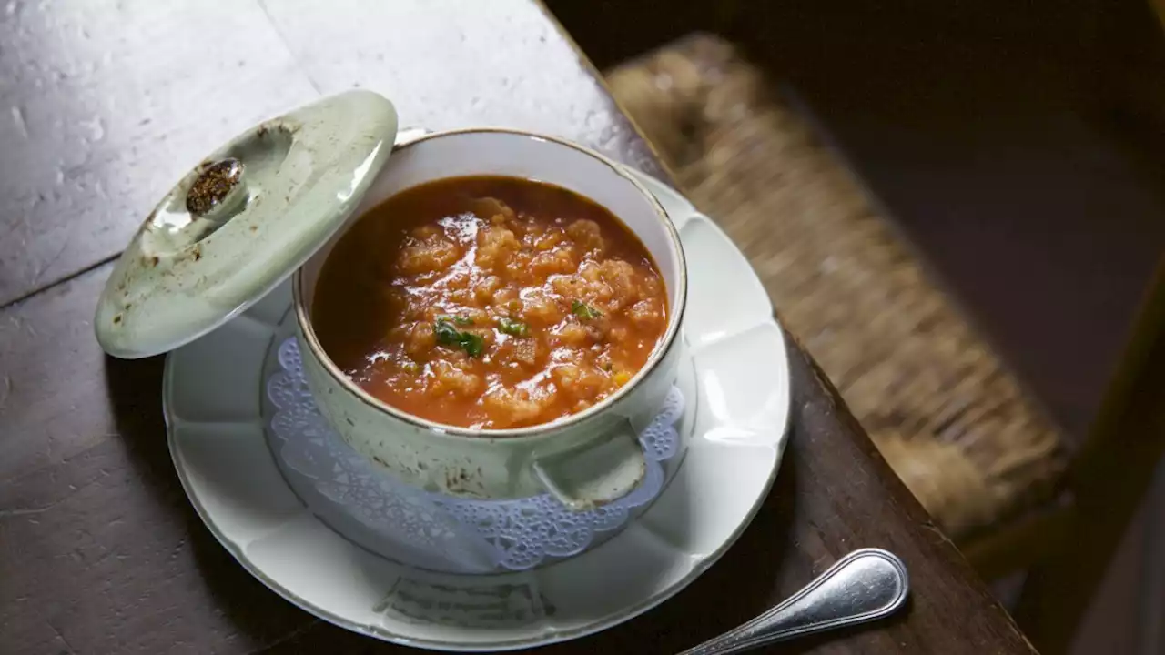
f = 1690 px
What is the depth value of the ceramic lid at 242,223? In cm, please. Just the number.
58.4
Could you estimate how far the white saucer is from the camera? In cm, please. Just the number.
59.2
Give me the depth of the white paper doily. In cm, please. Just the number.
61.4
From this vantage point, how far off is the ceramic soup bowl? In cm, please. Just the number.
56.9
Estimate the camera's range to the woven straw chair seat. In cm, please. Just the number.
89.3
